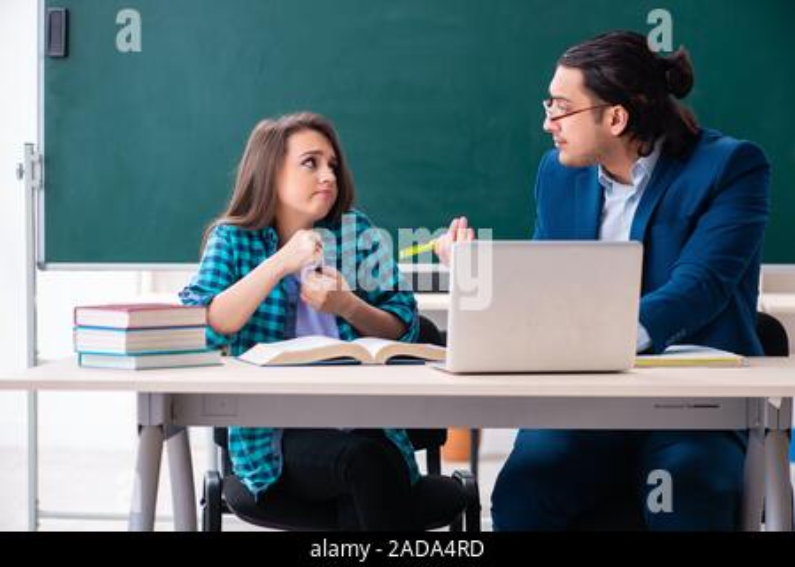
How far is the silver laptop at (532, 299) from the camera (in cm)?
348.1
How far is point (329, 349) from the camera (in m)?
3.713
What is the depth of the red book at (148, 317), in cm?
361.0
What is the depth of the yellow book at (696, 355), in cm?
373.7
